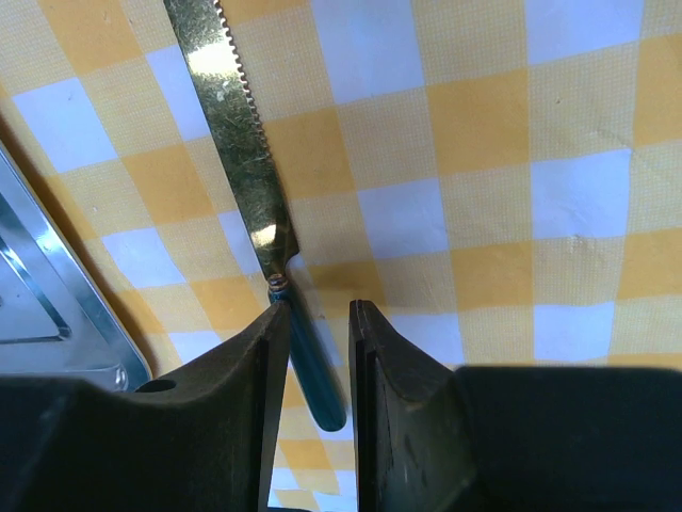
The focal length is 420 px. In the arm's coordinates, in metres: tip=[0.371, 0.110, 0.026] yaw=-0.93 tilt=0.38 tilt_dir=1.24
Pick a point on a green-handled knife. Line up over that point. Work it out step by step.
Green-handled knife: at (197, 20)
Spot straight below the gripper: (324, 291)
Gap right in the image ≈ -0.034 m
Gap up in the image ≈ 0.088 m
Image right, in the arm's axes = (cos(yaw), sin(yaw)) = (cos(-0.93), sin(-0.93)) = (0.598, -0.802)
Image up, in the arm's axes = (-sin(yaw), cos(yaw)) = (0.802, 0.598)
Move = gap right × image right + gap up × image up = -0.034 × (0.598, -0.802) + 0.088 × (0.802, 0.598) = (0.050, 0.080) m
New position = tip + move = (0.371, 0.110) + (0.050, 0.080) = (0.421, 0.190) m
Distance to move = √(0.050² + 0.080²) = 0.094 m
Already lined up (within 0.02 m)? 0.094 ≥ 0.02, so no
